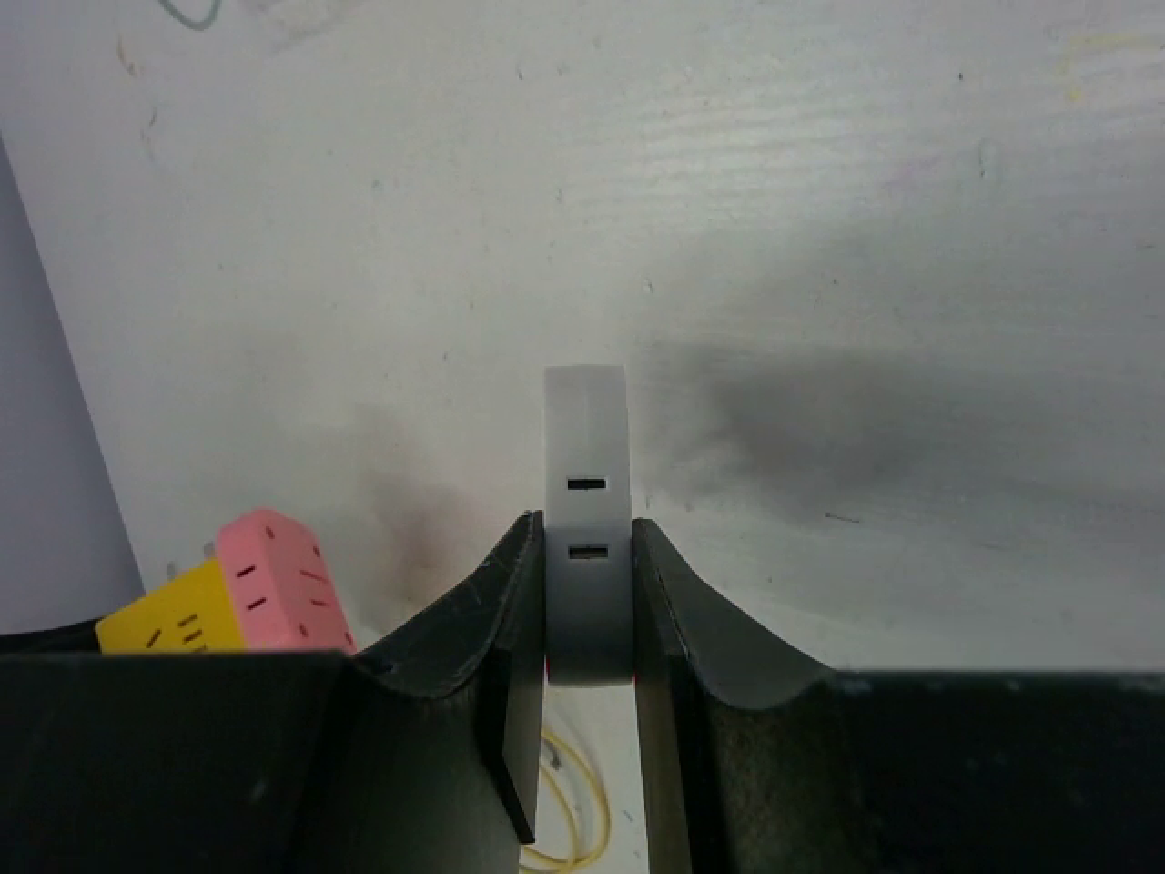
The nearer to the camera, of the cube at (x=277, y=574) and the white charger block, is the white charger block.
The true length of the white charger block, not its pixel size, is 6.0 centimetres.
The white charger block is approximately 1.6 centimetres in width.
